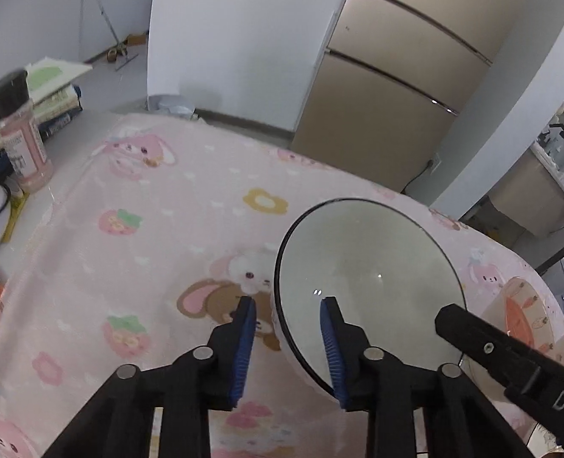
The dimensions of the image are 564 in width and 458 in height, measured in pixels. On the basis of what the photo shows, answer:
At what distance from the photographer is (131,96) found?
146.1 cm

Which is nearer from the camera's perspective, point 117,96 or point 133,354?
point 133,354

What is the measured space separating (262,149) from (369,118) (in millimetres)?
719

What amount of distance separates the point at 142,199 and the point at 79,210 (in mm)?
55

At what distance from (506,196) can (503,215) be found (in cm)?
88.3

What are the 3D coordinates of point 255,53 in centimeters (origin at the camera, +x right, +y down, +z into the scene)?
(-14.0, -90.3, 111.6)

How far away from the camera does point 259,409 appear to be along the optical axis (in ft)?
0.394

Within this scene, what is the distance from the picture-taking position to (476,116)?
2.900 feet

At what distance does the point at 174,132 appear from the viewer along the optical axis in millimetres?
232

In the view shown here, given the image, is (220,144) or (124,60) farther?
(124,60)

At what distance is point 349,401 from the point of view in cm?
5.9

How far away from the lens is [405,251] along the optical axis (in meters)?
0.137

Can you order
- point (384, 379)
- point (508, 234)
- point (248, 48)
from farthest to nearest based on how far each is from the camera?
point (508, 234) > point (248, 48) > point (384, 379)

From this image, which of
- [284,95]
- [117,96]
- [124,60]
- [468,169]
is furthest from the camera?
[124,60]

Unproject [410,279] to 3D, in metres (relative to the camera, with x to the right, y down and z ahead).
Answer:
(0.075, 0.029, 0.138)

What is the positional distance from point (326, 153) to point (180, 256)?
0.892 m

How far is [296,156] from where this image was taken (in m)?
0.256

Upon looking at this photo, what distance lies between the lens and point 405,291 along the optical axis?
138mm

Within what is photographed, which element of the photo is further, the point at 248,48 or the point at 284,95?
the point at 284,95

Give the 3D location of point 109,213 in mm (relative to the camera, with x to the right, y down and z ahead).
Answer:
(-129, -13, 165)

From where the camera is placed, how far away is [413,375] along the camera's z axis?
0.063 metres

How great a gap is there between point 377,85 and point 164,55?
1188mm

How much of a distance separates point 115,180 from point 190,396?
0.187 metres
